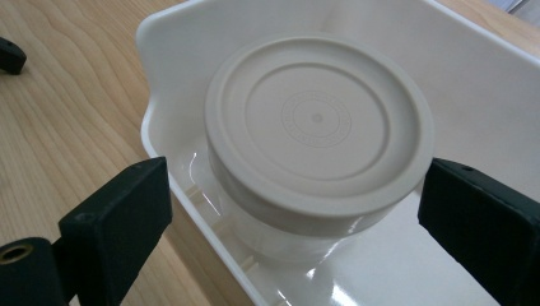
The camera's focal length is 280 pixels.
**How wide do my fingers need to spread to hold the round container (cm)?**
Probably around 7.3 cm.

